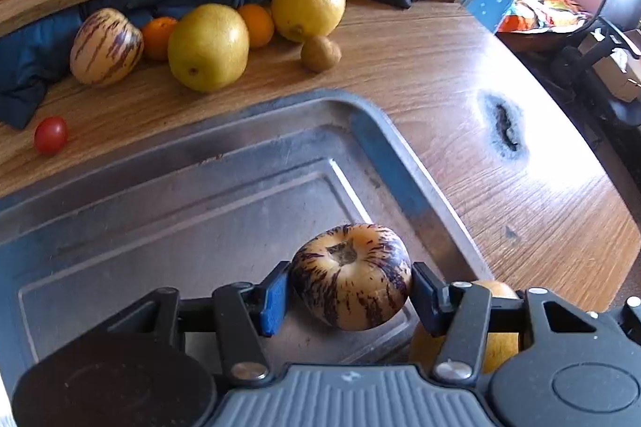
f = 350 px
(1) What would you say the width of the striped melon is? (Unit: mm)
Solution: 45 millimeters
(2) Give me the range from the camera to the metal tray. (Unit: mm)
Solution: 175 millimeters
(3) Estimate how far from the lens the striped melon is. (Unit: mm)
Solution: 123 millimeters
